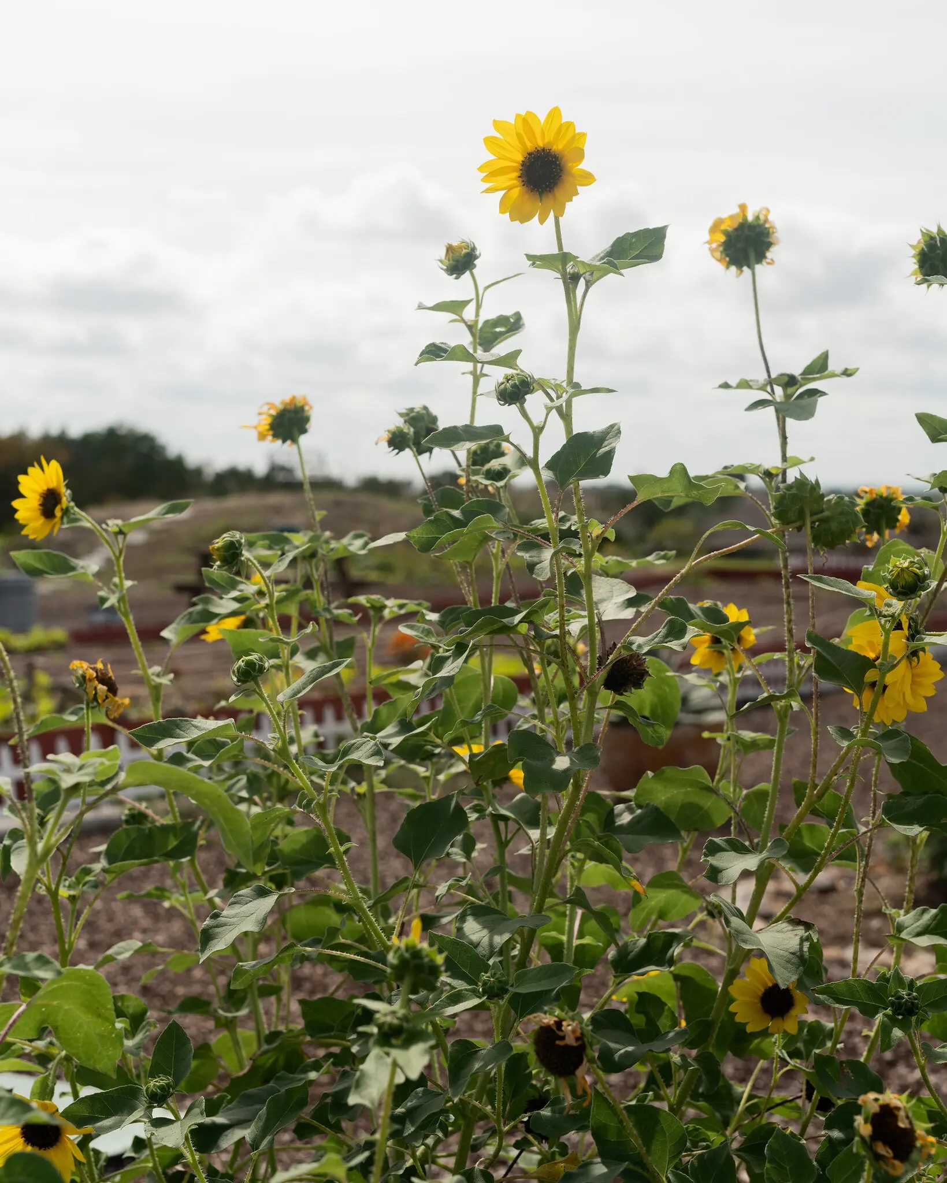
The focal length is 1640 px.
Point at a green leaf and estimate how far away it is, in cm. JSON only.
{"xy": [200, 799], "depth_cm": 104.3}
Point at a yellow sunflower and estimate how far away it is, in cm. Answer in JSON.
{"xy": [535, 166], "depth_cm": 135.9}
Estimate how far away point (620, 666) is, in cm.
132.2
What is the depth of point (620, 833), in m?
1.325
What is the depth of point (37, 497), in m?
1.605
